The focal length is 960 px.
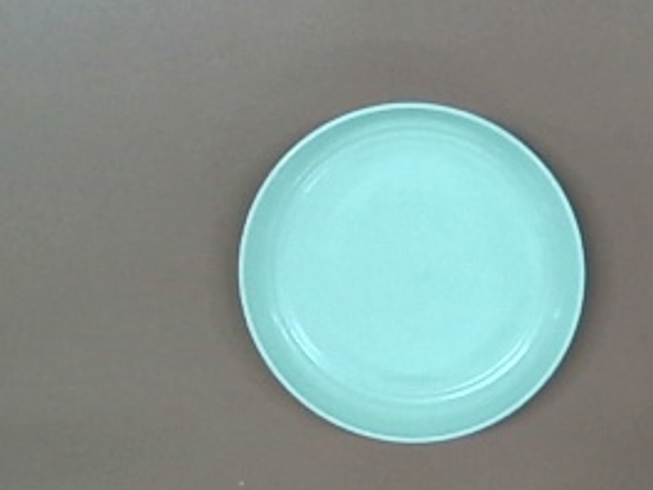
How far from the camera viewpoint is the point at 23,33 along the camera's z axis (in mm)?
590

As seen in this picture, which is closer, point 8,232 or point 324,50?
point 324,50

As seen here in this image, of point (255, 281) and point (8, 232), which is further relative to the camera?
point (8, 232)

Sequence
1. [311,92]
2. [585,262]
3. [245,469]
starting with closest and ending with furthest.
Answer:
1. [585,262]
2. [311,92]
3. [245,469]

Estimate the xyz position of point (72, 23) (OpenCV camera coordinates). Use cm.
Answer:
(-14.5, -12.9, 58.4)

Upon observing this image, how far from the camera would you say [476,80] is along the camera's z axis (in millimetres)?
547

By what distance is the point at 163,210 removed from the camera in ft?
1.946

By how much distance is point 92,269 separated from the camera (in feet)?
1.991

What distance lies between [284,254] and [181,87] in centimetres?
11.5

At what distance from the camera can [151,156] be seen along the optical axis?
0.589 metres

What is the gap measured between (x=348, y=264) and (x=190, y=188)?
104 mm

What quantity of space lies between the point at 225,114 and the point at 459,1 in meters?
0.152

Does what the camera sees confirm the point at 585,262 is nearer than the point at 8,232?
Yes

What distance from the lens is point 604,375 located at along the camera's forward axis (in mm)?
561

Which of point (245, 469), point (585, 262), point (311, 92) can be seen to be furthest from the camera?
point (245, 469)

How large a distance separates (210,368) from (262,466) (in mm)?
70

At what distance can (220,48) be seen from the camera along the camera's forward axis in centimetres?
57.1

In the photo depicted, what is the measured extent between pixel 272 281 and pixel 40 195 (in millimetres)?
150

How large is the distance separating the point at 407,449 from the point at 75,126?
0.914ft

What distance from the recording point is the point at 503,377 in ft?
1.841

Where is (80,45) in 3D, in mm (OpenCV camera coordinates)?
(-141, -116, 586)

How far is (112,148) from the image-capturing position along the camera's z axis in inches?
23.32

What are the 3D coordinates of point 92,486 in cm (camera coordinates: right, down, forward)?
(-14.6, 15.3, 63.2)
